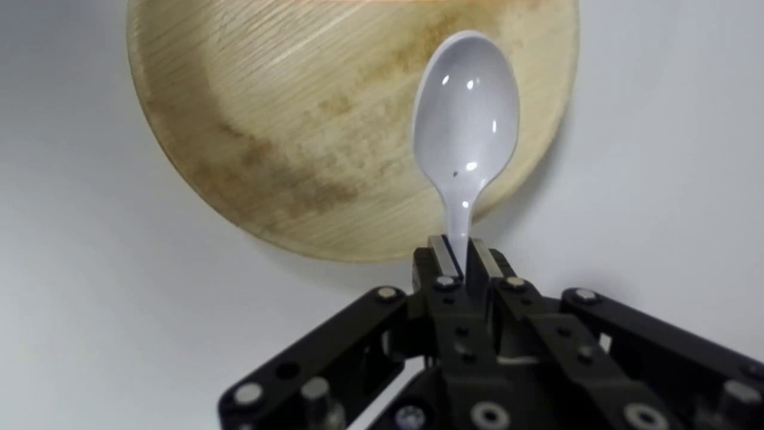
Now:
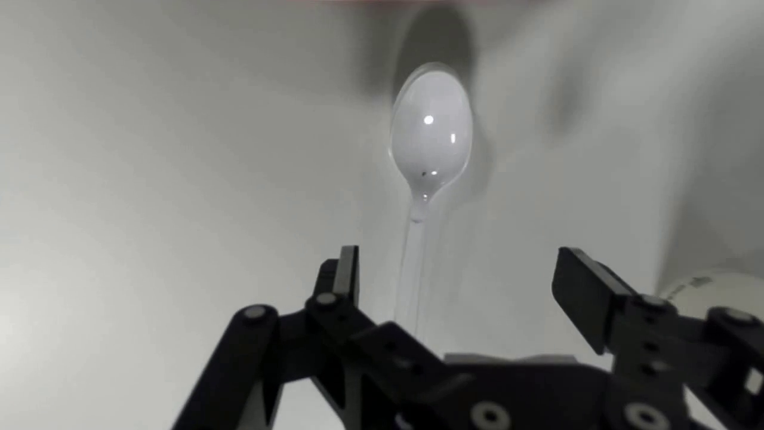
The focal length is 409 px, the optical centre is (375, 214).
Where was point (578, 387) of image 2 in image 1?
on the gripper
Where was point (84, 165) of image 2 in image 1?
[136, 316]
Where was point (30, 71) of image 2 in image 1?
[102, 246]
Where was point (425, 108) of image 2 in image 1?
moved
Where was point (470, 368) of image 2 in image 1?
on the gripper
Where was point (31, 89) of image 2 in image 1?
[100, 258]
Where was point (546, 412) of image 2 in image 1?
on the gripper
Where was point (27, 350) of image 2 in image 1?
out of view
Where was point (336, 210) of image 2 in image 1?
hidden
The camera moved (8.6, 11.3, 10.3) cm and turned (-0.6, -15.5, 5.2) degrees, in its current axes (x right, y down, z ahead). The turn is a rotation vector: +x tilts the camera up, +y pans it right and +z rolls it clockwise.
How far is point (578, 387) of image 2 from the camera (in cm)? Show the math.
Same point in image 1: it moves with the camera, so can't triangulate
Depth ≈ 8.0 cm
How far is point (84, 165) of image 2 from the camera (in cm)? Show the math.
Same point in image 1: (136, 316)
Lens distortion: small
Corrected for the turn = (136, 316) rotated by (0.6, 15.5, -5.2) degrees = (276, 315)
Shift in x = 276 - 84 = 192 px
Pixels from centre = 276 - 375 = -99 px
Depth = (focal length × move right - pixels from centre × move ahead) / shift = (409 × 8.6 - (-99) × 10.3) / 192 = (3517.4 - (-1019.7)) / 192 = 4537.1 / 192 = 23.6 cm
